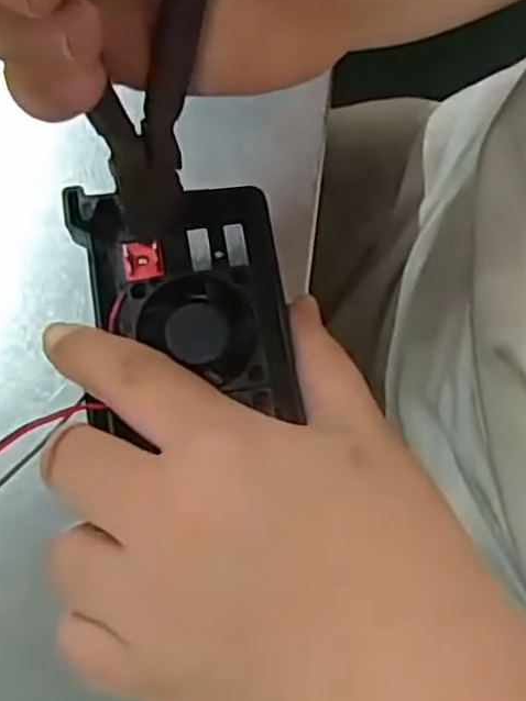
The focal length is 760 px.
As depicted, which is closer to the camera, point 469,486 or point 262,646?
point 262,646

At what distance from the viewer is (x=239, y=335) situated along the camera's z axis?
0.236 metres

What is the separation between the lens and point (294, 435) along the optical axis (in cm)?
20.0

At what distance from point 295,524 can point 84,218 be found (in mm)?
128

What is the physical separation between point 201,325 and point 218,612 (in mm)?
90

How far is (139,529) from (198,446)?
2.6 centimetres

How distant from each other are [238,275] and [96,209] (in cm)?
5.4

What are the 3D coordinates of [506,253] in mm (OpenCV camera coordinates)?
(95, -38, 294)

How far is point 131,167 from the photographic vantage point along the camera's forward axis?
243 mm

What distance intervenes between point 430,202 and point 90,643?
0.987 ft

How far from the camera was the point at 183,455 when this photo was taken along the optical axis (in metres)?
0.194

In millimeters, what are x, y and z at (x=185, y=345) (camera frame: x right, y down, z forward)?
(-24, -2, 235)

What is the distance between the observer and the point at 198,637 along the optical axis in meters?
0.182

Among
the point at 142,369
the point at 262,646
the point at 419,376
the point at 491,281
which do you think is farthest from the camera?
the point at 419,376

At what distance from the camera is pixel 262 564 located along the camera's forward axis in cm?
18.2

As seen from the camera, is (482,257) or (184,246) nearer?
(184,246)

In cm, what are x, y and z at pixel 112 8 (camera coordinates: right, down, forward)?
(-3.8, -8.7, 18.9)

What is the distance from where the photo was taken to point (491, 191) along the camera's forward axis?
12.23 inches

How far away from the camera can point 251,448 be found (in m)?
0.194

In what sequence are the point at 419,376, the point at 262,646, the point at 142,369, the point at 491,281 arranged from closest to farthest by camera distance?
the point at 262,646
the point at 142,369
the point at 491,281
the point at 419,376

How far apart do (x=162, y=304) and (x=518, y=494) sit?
15.0 centimetres

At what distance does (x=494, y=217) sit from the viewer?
0.997 ft
